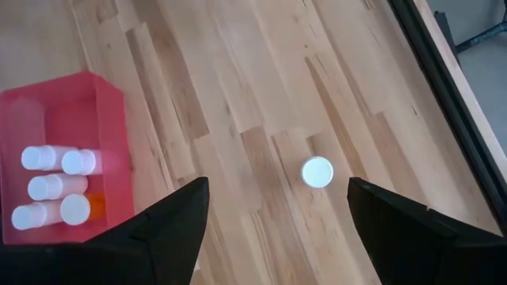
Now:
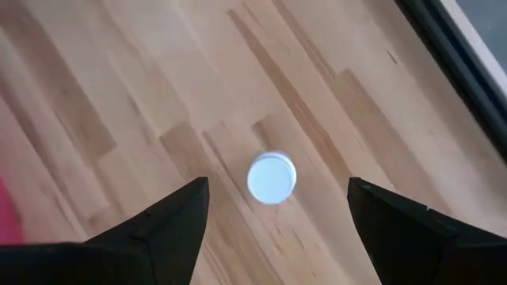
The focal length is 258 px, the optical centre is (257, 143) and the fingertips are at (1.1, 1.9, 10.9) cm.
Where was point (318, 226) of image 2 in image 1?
[339, 217]
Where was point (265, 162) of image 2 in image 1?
[313, 164]
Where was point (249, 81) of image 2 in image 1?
[310, 107]
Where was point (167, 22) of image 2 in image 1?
[262, 57]
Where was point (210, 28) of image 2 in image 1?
[290, 67]
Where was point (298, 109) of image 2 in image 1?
[340, 133]
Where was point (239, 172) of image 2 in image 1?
[291, 169]
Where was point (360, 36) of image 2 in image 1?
[394, 92]
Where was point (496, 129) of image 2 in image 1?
[481, 176]
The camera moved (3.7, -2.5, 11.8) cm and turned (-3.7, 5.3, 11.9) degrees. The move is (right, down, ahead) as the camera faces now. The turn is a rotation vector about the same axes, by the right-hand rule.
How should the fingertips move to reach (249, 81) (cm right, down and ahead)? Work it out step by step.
In image 1: (310, 107)
Lens distortion: small
Without the rotation = (310, 107) rotated by (3.7, -5.3, -11.9) degrees = (276, 83)
Parallax in x = 276 - 249 = 27 px
Pixels from centre = 276 - 257 = 19 px
Depth = (focal length · move right - pixels from centre · move ahead) / parallax = (258 · 3.7 - 19 · 11.8) / 27 = (954.6 - 224.2) / 27 = 730.4 / 27 = 27.1 cm
Right of the camera = (x - centre x) · depth / focal length = (249 - 257) · 27.1 / 258 = -0.8 cm
Down from the camera = (y - centre y) · depth / focal length = (81 - 143) · 27.1 / 258 = -6.5 cm
Offset = (right, down, depth) - fingertips = (-0.8, -6.5, 27.1) - (1.1, 1.9, 10.9) = (-1.9, -8.4, 16.2) cm
Is that point where the fingertips would close? no
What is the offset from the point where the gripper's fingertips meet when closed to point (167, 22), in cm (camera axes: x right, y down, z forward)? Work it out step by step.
In image 1: (262, 57)
Lens distortion: small
Without the rotation = (262, 57) rotated by (3.7, -5.3, -11.9) degrees = (218, 41)
Parallax in x = 218 - 167 = 51 px
Pixels from centre = 218 - 257 = -39 px
Depth = (focal length · move right - pixels from centre · move ahead) / parallax = (258 · 3.7 - (-39) · 11.8) / 51 = (954.6 - (-460.2)) / 51 = 1414.8 / 51 = 27.7 cm
Right of the camera = (x - centre x) · depth / focal length = (167 - 257) · 27.7 / 258 = -9.7 cm
Down from the camera = (y - centre y) · depth / focal length = (22 - 143) · 27.7 / 258 = -13.0 cm
Offset = (right, down, depth) - fingertips = (-9.7, -13.0, 27.7) - (1.1, 1.9, 10.9) = (-10.8, -14.9, 16.8) cm
Is that point where the fingertips would close? no
